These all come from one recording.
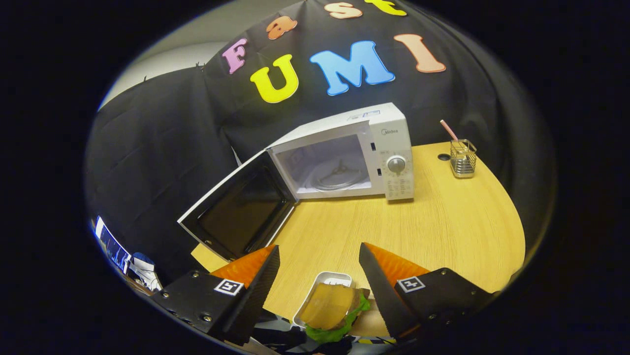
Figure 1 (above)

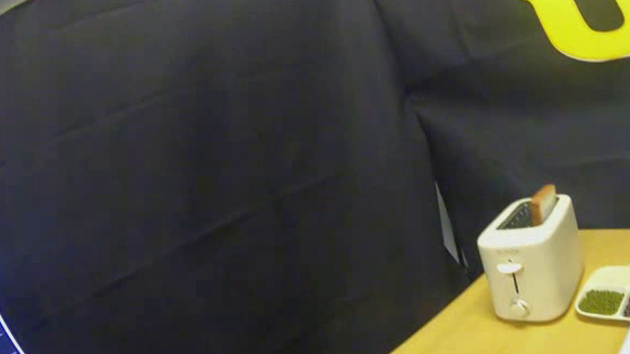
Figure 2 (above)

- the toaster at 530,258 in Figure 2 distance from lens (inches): 16.1
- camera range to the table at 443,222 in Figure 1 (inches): 11.0
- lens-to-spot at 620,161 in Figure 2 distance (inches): 23.1
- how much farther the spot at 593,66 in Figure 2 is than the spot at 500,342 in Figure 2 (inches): 6.9
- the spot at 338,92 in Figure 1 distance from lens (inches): 26.5
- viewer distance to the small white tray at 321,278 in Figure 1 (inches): 10.1
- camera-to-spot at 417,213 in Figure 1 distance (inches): 13.3
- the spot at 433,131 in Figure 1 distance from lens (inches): 23.3
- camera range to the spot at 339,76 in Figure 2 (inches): 36.5
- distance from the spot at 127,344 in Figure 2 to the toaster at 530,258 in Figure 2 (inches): 30.7
